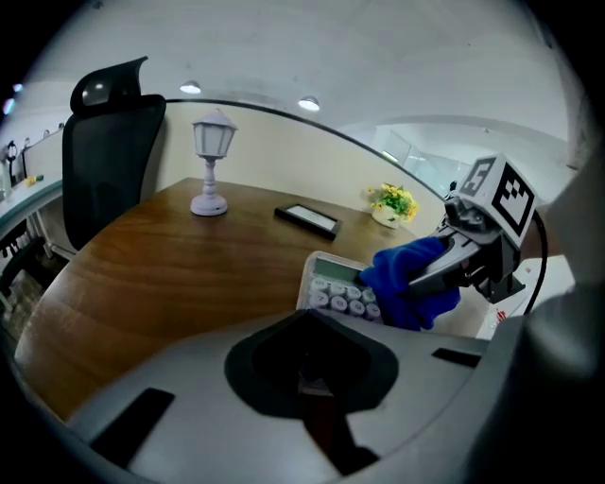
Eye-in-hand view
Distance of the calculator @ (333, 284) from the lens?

The distance between the lens and the calculator @ (333, 284) is 0.147 meters.

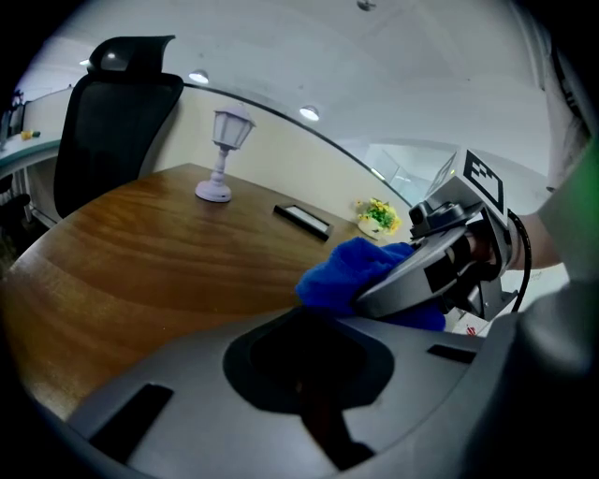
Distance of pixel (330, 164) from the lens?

The distance between the lens and pixel (330, 164) is 0.537 meters.

